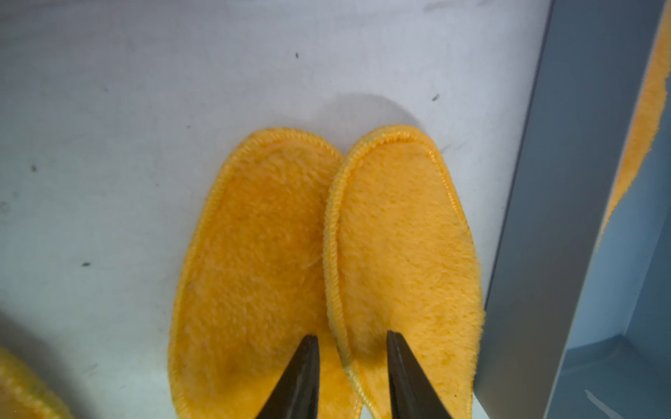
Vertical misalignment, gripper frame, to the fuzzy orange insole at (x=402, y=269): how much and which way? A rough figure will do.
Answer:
2 cm up.
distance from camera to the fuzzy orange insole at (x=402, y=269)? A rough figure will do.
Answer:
10 cm.
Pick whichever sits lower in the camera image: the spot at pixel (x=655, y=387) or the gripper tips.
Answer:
The spot at pixel (x=655, y=387).
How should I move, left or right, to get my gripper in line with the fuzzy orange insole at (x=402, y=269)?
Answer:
Right.
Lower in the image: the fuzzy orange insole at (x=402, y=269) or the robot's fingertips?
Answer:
The robot's fingertips.
